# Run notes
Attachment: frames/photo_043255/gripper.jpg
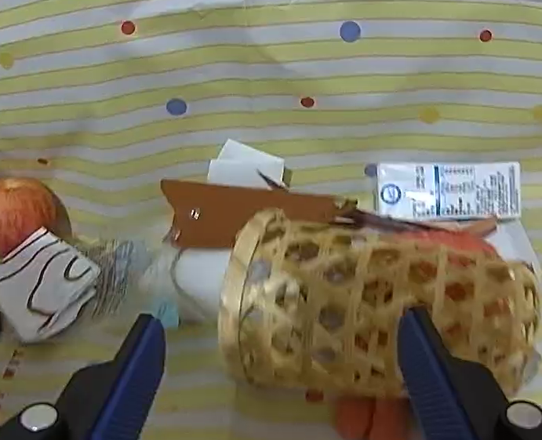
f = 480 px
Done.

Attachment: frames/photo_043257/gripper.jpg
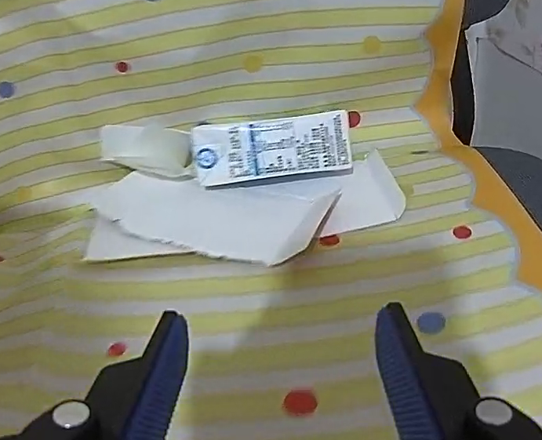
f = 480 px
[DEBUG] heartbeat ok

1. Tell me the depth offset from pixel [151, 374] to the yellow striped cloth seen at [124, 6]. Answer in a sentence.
Along the optical axis, the yellow striped cloth seen at [124, 6] is offset behind pixel [151, 374] by 206 mm.
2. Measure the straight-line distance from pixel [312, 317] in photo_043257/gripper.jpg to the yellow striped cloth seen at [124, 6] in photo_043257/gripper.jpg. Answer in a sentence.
The estimated distance from the yellow striped cloth seen at [124, 6] in photo_043257/gripper.jpg to pixel [312, 317] in photo_043257/gripper.jpg is 237 mm.
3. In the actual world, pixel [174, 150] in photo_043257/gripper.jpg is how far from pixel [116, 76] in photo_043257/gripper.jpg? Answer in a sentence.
The distance separating pixel [174, 150] in photo_043257/gripper.jpg and pixel [116, 76] in photo_043257/gripper.jpg is roughly 70 mm.
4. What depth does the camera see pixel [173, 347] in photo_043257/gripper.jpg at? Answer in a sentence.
The image puts pixel [173, 347] in photo_043257/gripper.jpg at a depth of 108 mm.
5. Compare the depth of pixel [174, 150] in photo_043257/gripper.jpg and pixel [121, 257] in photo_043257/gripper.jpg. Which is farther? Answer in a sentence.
Depth comparison of pixel [174, 150] in photo_043257/gripper.jpg and pixel [121, 257] in photo_043257/gripper.jpg: the farther is pixel [174, 150] in photo_043257/gripper.jpg.
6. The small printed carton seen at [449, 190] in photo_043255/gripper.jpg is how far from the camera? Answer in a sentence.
The estimated depth of the small printed carton seen at [449, 190] in photo_043255/gripper.jpg from the camera is 314 mm.
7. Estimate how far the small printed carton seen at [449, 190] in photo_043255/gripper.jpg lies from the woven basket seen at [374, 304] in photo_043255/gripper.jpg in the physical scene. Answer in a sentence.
The straight-line distance between the woven basket seen at [374, 304] in photo_043255/gripper.jpg and the small printed carton seen at [449, 190] in photo_043255/gripper.jpg is 161 mm.
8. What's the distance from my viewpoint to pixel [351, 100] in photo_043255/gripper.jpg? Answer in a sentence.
The estimated depth of pixel [351, 100] in photo_043255/gripper.jpg from the camera is 337 mm.
